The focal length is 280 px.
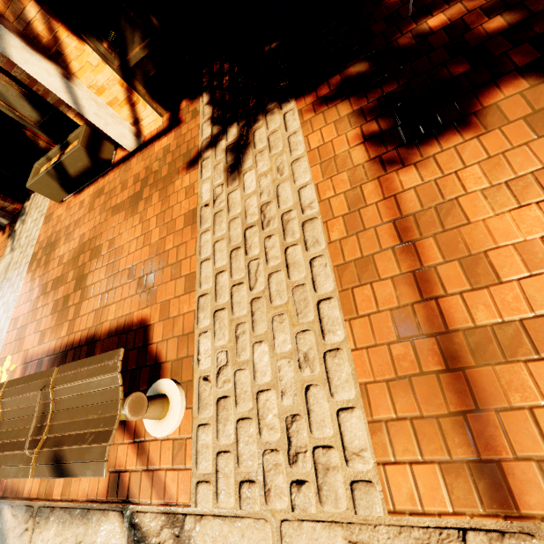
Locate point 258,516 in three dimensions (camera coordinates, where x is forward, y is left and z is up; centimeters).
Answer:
(168, 8, -144)

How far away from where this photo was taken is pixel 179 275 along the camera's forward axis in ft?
9.26

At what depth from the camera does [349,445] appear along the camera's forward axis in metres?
1.58

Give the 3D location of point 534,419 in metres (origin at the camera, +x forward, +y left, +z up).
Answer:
(1.29, -1.20, -0.67)

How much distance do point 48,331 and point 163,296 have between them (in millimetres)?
2100

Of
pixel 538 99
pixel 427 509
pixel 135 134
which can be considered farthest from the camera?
pixel 135 134

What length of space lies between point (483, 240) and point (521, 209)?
0.85 ft

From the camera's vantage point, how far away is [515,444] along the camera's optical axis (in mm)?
1288

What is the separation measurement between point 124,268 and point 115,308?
50 cm

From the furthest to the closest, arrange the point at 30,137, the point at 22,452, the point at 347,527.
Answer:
1. the point at 30,137
2. the point at 22,452
3. the point at 347,527

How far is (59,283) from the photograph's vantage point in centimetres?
404

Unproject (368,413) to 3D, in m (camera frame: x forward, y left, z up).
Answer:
(1.61, -0.55, -0.80)

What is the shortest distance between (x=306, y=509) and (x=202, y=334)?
1366mm

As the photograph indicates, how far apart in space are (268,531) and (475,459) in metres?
1.19

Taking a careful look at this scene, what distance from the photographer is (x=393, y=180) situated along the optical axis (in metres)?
2.03

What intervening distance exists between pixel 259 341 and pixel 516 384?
4.80 feet

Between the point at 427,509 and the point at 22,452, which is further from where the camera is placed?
the point at 22,452

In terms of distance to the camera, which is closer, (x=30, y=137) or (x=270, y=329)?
(x=270, y=329)

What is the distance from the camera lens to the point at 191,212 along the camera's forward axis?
10.1ft

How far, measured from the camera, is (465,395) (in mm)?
1427

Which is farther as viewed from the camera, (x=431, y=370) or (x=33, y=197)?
(x=33, y=197)

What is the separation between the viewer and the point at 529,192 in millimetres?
1598

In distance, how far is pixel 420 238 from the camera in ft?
5.94
